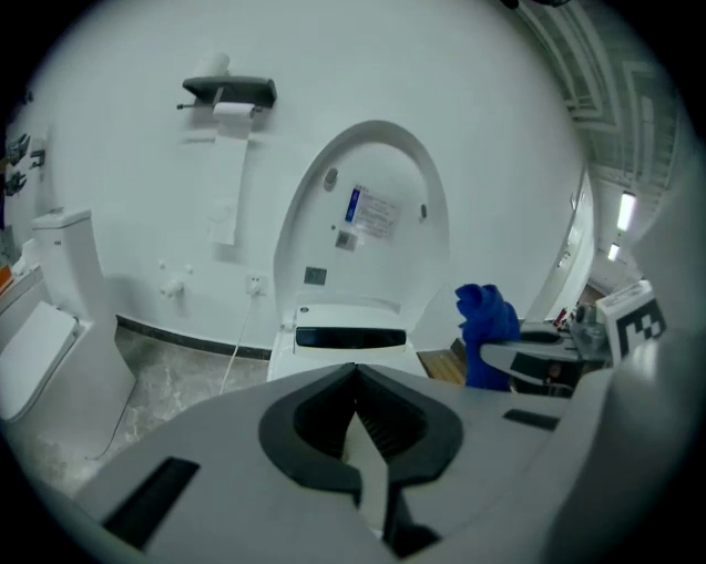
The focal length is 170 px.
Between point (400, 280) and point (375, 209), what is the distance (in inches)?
8.15

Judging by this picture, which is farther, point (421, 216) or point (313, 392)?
point (421, 216)

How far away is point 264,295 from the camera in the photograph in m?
0.61

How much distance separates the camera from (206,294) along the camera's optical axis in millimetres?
548

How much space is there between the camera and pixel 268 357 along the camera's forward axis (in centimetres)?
75.1

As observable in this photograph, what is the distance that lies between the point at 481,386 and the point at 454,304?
875 mm

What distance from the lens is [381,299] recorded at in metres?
0.47

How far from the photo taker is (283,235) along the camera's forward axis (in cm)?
28.2

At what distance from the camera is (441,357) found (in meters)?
1.02

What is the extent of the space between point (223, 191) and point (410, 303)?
25.61 inches

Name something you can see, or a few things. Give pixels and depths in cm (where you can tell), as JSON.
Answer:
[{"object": "paper holder", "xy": [228, 91]}, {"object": "cloth", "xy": [487, 321], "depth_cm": 13.7}]

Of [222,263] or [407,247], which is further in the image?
[222,263]

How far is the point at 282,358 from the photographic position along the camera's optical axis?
320 mm

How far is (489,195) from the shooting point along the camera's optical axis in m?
0.60

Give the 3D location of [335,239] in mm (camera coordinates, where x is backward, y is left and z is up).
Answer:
(-380, 41, 98)

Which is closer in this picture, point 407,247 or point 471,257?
point 407,247

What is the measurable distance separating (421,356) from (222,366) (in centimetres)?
114.4

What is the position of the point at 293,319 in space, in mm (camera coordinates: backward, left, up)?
(-376, 141, -89)
